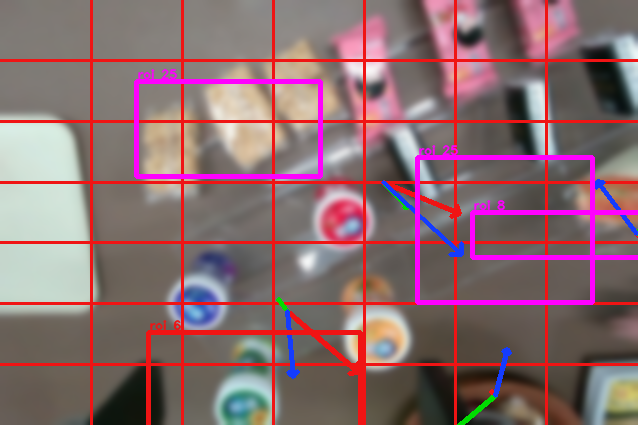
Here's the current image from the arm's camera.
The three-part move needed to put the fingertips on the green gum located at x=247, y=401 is 6 centimetres left, 14 centimetres down and 21 centimetres forward.
